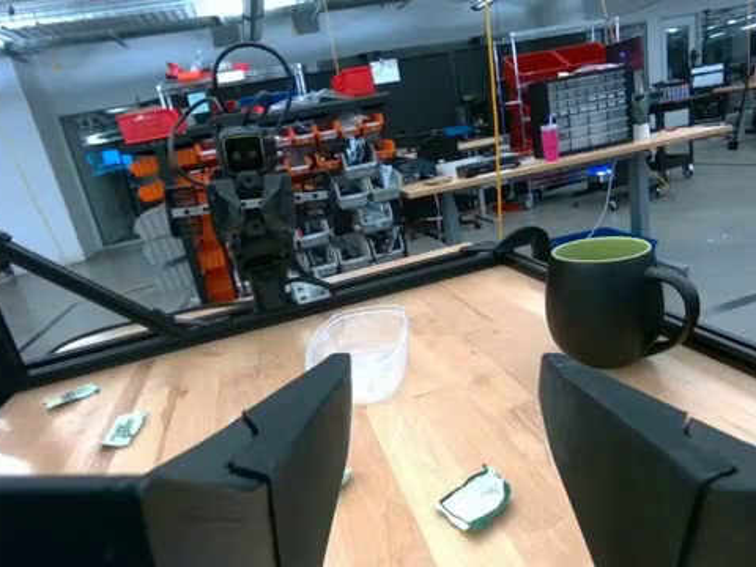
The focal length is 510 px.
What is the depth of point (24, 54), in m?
4.618
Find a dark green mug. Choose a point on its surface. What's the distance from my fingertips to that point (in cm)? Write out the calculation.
Where the fingertips would meet: pixel (444, 373), depth ≈ 10.9 cm
Dark green mug: pixel (607, 277), depth ≈ 42.4 cm
Forward = object depth − fingertip depth = 42.4 − 10.9 = 31.5 cm
Right of the fingertips ≈ 16.7 cm
Down from the fingertips ≈ -2.6 cm
Straight-line distance = √(forward² + right² + down²) = √(31.5² + 16.7² + (-2.6)²) = 35.7 cm
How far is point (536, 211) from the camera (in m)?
4.392
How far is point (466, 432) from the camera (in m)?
0.412
